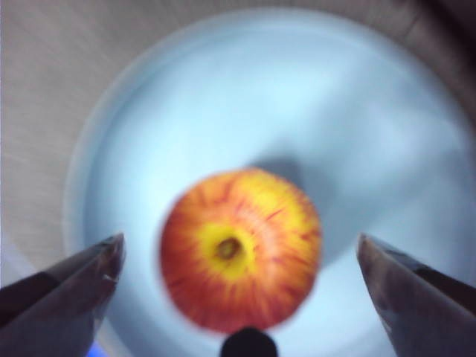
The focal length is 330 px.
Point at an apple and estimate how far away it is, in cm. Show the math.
Location: (240, 252)
Edges: (159, 259), (321, 241)
Apparent size = √((321 - 159)² + (259 - 241)²) = 163 px
Real size ≈ 6.0 cm
Depth = focal length × real size / apparent size = 330 × 6.0 / 163 = 12.1 cm
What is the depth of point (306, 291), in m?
0.120
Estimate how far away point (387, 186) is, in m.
0.171
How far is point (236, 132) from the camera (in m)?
0.180
